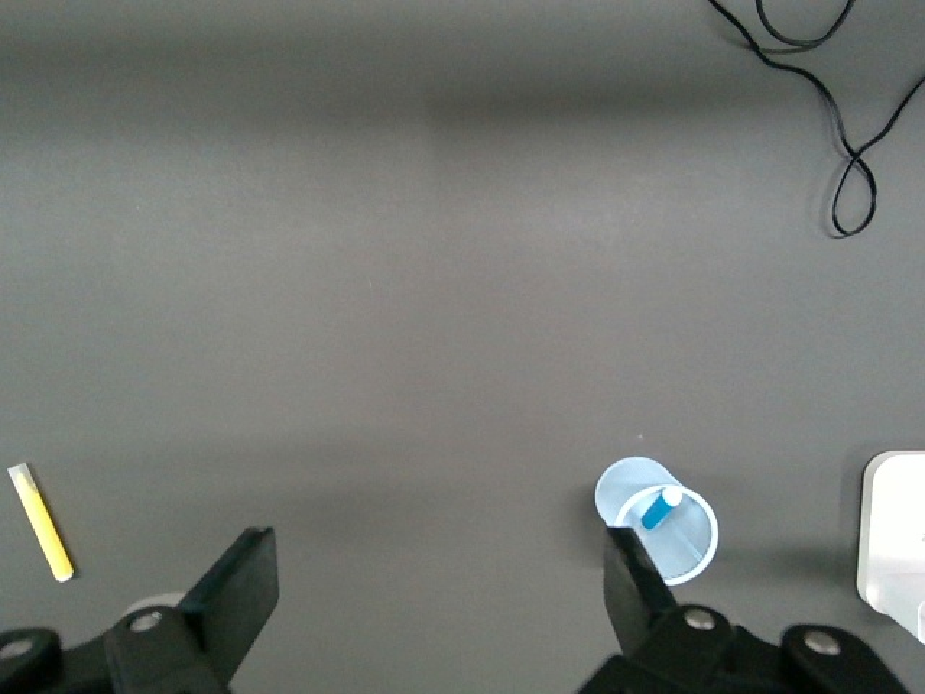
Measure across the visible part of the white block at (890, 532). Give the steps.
True span ≈ 16.3 cm
Edges: (890, 451), (890, 618)
Span in the image = 618 - 451 = 167 px
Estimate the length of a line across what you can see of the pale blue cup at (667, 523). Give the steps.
True span ≈ 12.6 cm
Edges: (609, 467), (708, 564)
Span in the image = √((708 - 609)² + (564 - 467)²) = 139 px
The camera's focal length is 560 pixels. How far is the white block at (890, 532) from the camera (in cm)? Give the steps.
Depth = focal length × true span / span in the image = 560 × 16.3 / 167 = 54.7 cm
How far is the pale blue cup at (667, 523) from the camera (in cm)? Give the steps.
Depth = focal length × true span / span in the image = 560 × 12.6 / 139 = 50.8 cm
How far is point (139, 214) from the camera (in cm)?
54.5
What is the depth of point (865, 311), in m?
0.540
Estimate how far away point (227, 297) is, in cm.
55.3
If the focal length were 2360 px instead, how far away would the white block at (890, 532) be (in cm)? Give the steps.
Depth = focal length × true span / span in the image = 2360 × 16.3 / 167 = 230.3 cm
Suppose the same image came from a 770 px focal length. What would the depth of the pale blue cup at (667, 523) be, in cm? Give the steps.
Depth = focal length × true span / span in the image = 770 × 12.6 / 139 = 69.8 cm
